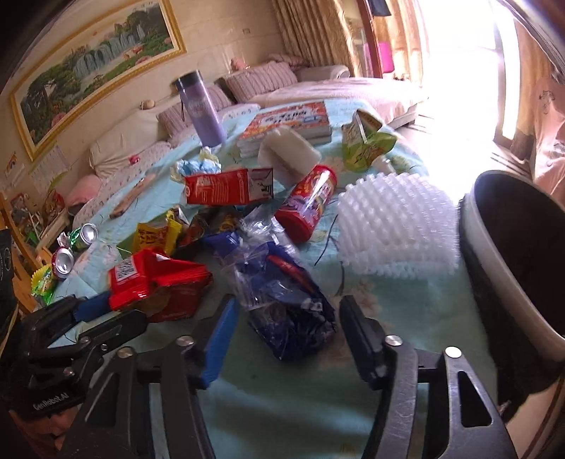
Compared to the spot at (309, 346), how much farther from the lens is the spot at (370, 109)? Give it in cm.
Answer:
Approximately 30.6 cm
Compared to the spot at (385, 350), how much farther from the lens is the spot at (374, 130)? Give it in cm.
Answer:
Approximately 17.2 cm
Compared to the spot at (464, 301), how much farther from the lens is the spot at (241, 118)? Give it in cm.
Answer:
Approximately 47.0 cm
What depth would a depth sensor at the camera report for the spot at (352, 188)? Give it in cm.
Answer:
Approximately 13.6 cm
